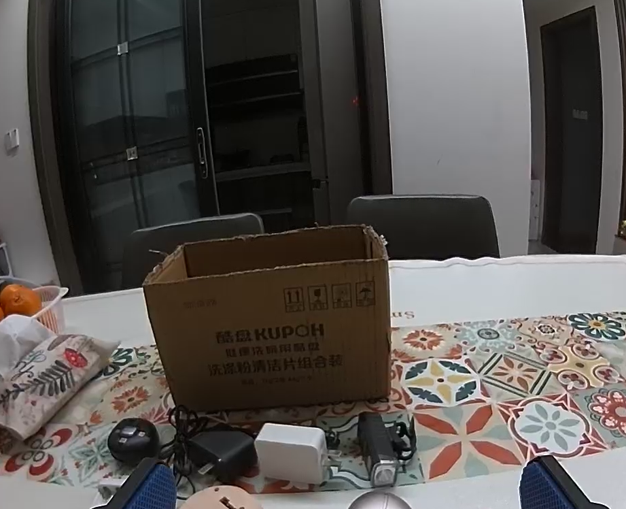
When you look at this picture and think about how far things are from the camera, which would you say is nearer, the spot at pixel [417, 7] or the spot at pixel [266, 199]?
The spot at pixel [417, 7], it seems.
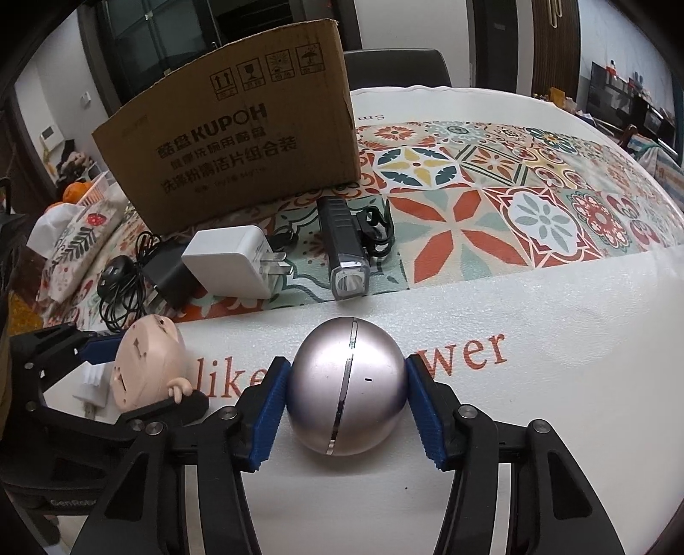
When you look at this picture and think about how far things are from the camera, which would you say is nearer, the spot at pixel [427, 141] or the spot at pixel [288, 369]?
The spot at pixel [288, 369], it seems.
